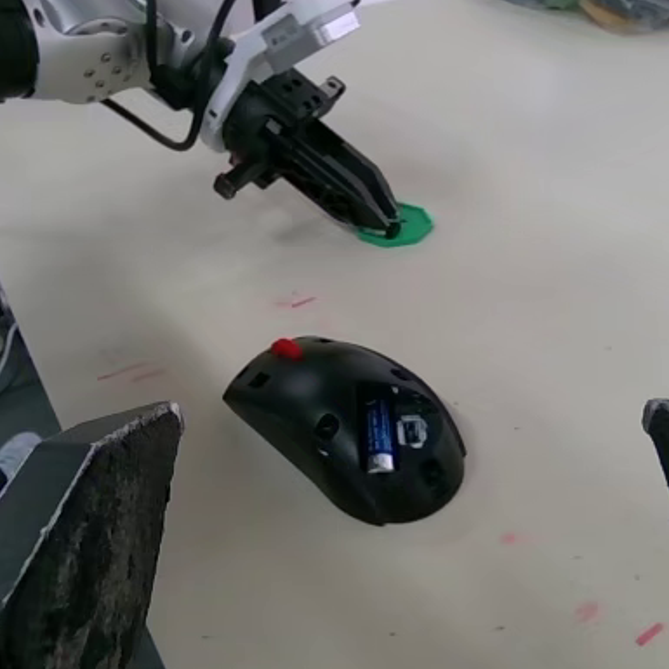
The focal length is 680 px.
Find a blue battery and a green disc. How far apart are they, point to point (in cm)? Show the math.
Blue battery: pixel (379, 428), depth ~ 25.6 cm
Green disc: pixel (414, 219), depth ~ 41.2 cm
Gap in the image plane ~ 11.9 cm
Depth gap = 41.2 - 25.6 = 15.6 cm
Total distance = sqrt(gap in the image plane**2 + depth gap**2) = sqrt(11.9**2 + 15.6**2) = 19.6 cm
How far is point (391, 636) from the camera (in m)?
0.219
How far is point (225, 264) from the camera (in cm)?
39.0
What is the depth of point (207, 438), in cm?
29.2
